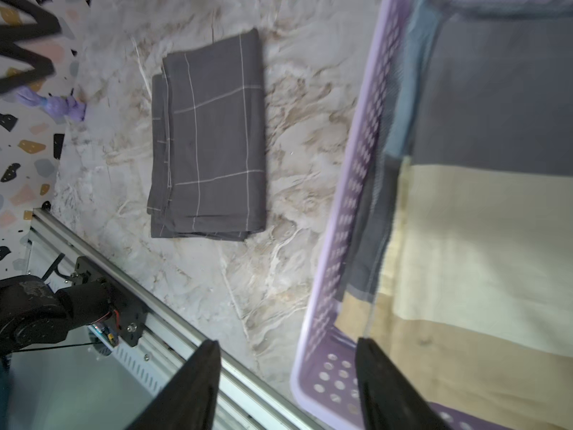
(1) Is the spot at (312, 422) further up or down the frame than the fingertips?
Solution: Down.
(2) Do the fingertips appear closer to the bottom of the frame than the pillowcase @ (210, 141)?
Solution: Yes.
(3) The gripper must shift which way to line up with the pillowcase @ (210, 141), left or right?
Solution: Left.
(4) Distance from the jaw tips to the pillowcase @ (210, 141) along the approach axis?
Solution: 27.3cm.
